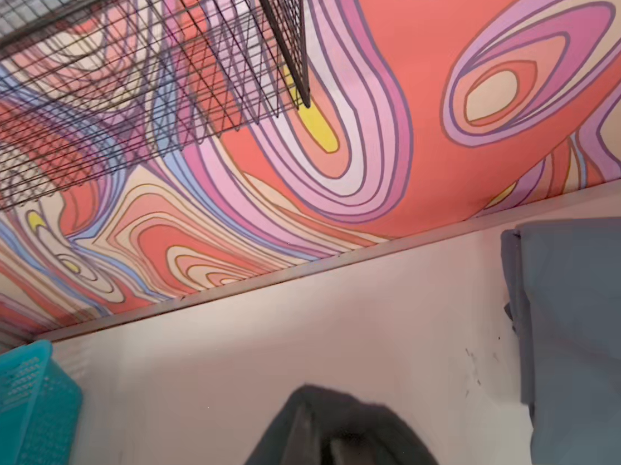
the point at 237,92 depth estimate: 41 centimeters
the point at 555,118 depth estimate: 44 centimeters
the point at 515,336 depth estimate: 43 centimeters
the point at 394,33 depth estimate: 36 centimeters
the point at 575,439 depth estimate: 29 centimeters
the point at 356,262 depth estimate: 59 centimeters
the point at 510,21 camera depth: 35 centimeters
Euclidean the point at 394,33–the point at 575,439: 36 centimeters
